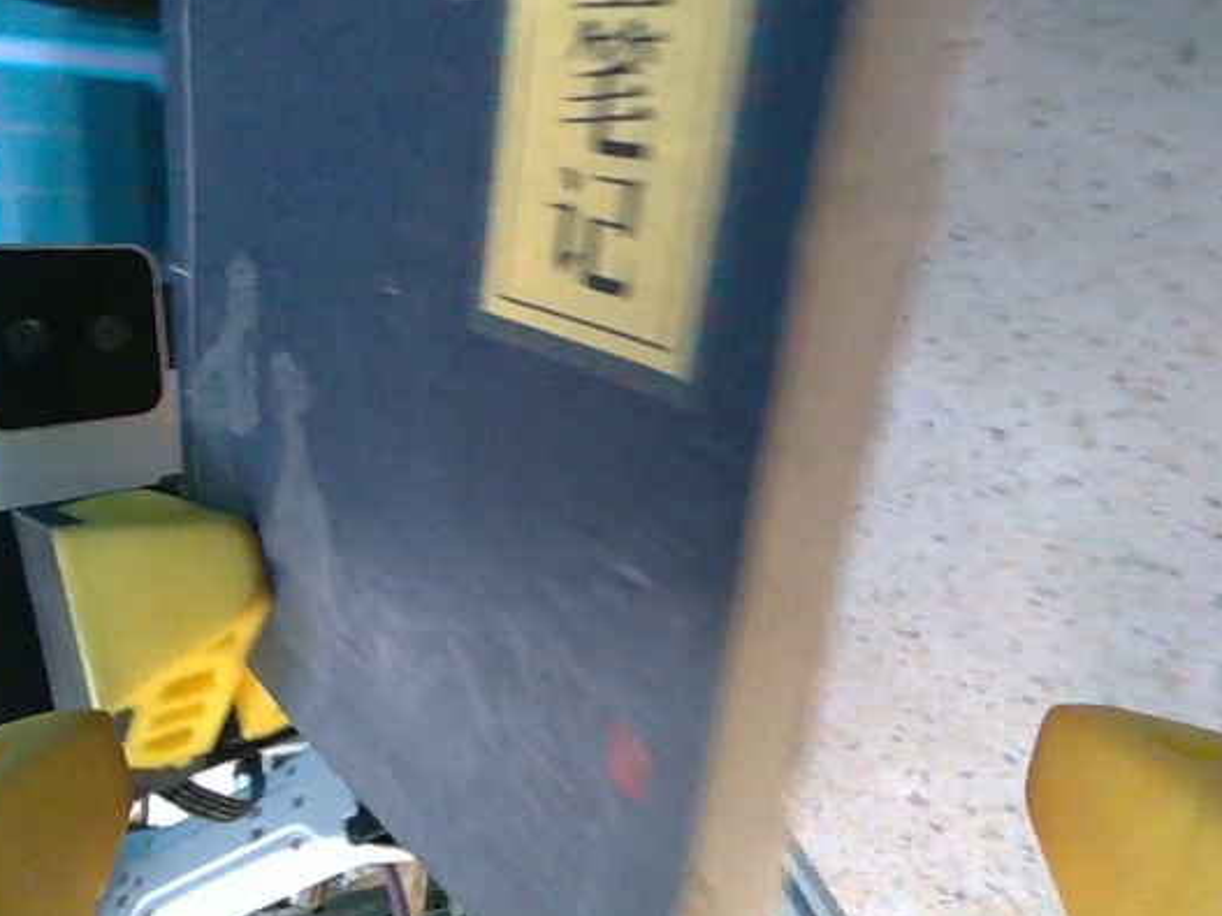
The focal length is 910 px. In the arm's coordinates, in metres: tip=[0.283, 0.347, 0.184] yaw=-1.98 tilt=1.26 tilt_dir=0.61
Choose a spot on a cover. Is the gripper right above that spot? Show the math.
Cover: pixel (490, 386)
Where the gripper would land: (597, 751)
Gap right in the image ≈ -0.007 m
Gap up in the image ≈ 0.038 m
Image right, in the arm's axes = (cos(yaw), sin(yaw)) = (cos(-1.98), sin(-1.98)) = (-0.398, -0.917)
Image up, in the arm's axes = (-sin(yaw), cos(yaw)) = (0.917, -0.398)
Move = gap right × image right + gap up × image up = -0.007 × (-0.398, -0.917) + 0.038 × (0.917, -0.398) = (0.038, -0.009) m
Target = tip + move = (0.283, 0.347) + (0.038, -0.009) = (0.321, 0.338) m
Length of the move = √(0.038² + (-0.009)²) = 0.039 m
Lined up (within 0.02 m)? 0.039 ≥ 0.02, so no
